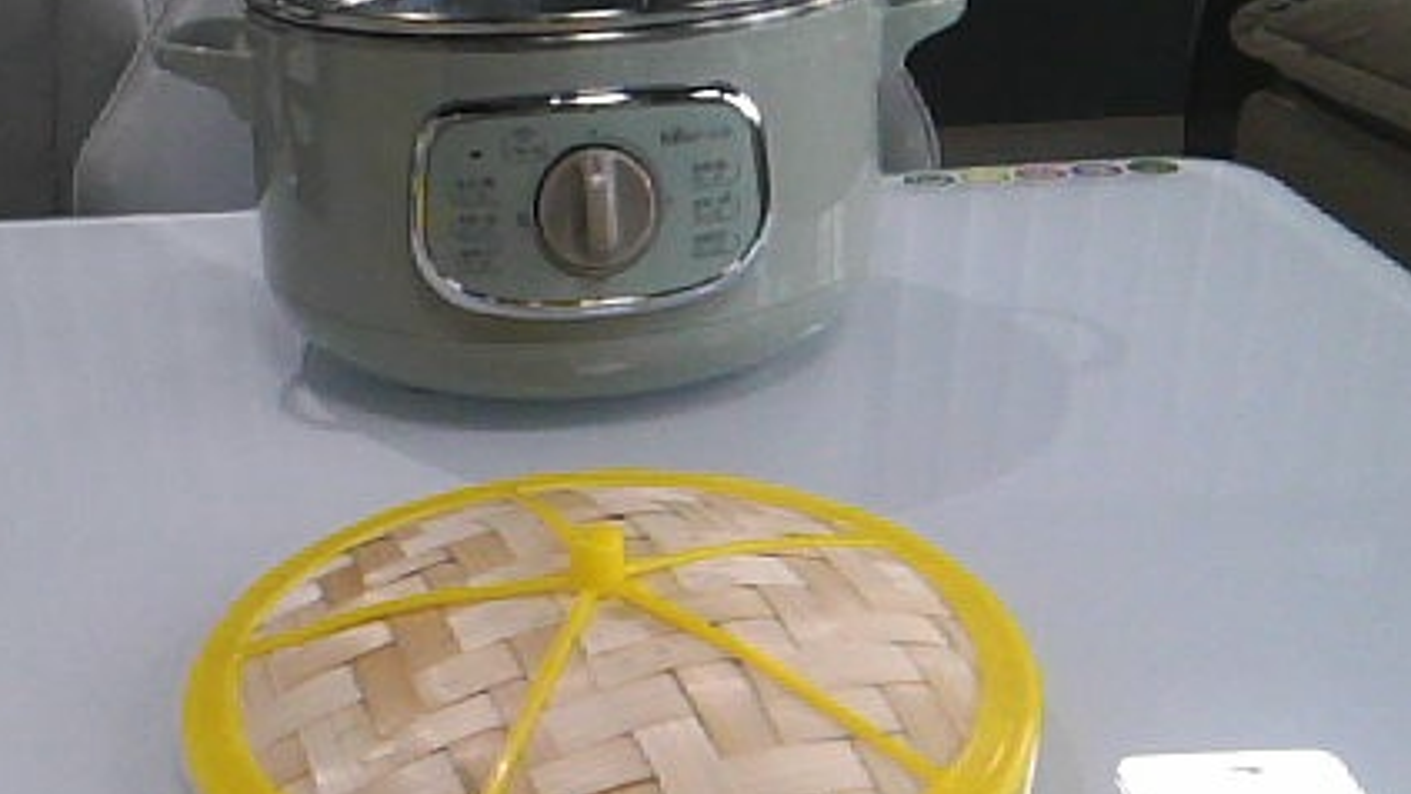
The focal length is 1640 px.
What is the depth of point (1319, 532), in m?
0.51
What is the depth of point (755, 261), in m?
0.57
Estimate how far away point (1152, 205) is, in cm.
79.5
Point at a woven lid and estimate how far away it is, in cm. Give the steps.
Location: (612, 702)
Edges: (184, 753), (1040, 710)
Apparent span = sqrt((1040 - 184)^2 + (753 - 710)^2) = 857 px
True span ≈ 21.0 cm
Depth = focal length * true span / apparent span = 1640 * 21.0 / 857 = 40.2 cm
